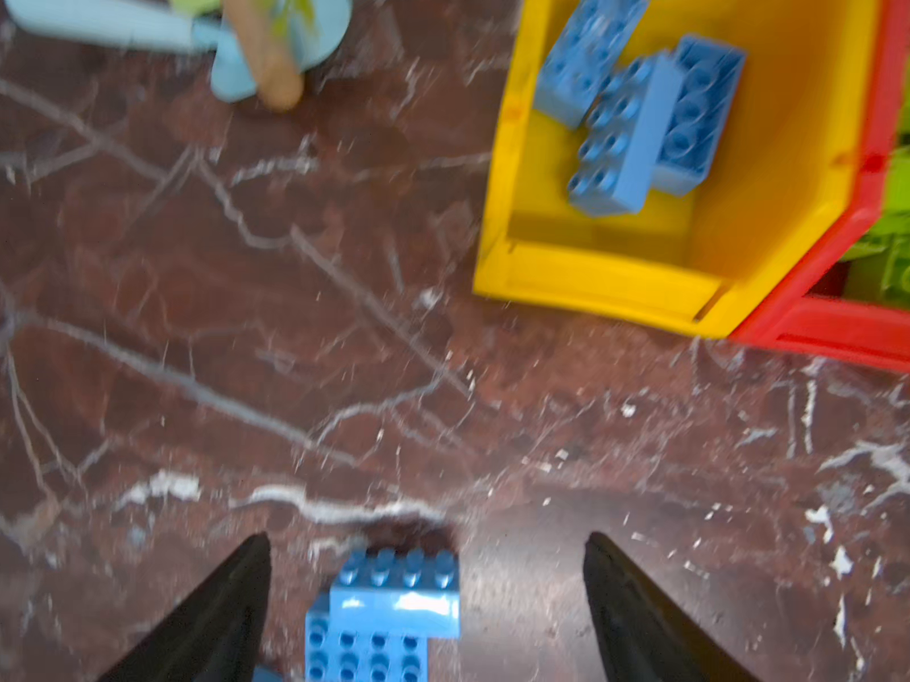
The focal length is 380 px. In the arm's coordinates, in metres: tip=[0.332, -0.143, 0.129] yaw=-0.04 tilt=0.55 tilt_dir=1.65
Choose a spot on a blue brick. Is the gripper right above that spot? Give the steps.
Blue brick: pixel (630, 117)
Going straight down, the gripper lands at: (438, 453)
Error right in the picture ≈ 0.092 m
Error up in the picture ≈ 0.154 m
Picture right, in the arm's axes = (cos(yaw), sin(yaw)) = (cos(-0.04), sin(-0.04)) = (0.999, -0.040)
Picture up, in the arm's axes = (-sin(yaw), cos(yaw)) = (0.040, 0.999)
Move = error right × picture right + error up × picture up = 0.092 × (0.999, -0.040) + 0.154 × (0.040, 0.999) = (0.098, 0.150) m
Goal = tip + move = (0.332, -0.143) + (0.098, 0.150) = (0.430, 0.007) m
Distance to move = √(0.098² + 0.150²) = 0.179 m
Lined up (within 0.02 m)? 0.179 ≥ 0.02, so no
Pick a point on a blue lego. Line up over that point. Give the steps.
Blue lego: pixel (600, 26)
Going straight down, the gripper lands at: (438, 453)
Error right in the picture ≈ 0.085 m
Error up in the picture ≈ 0.207 m
Picture right, in the arm's axes = (cos(yaw), sin(yaw)) = (cos(-0.04), sin(-0.04)) = (0.999, -0.040)
Picture up, in the arm's axes = (-sin(yaw), cos(yaw)) = (0.040, 0.999)
Move = error right × picture right + error up × picture up = 0.085 × (0.999, -0.040) + 0.207 × (0.040, 0.999) = (0.093, 0.203) m
Goal = tip + move = (0.332, -0.143) + (0.093, 0.203) = (0.425, 0.060) m
Distance to move = √(0.093² + 0.203²) = 0.223 m
Lined up already (within 0.02 m)? 0.223 ≥ 0.02, so no
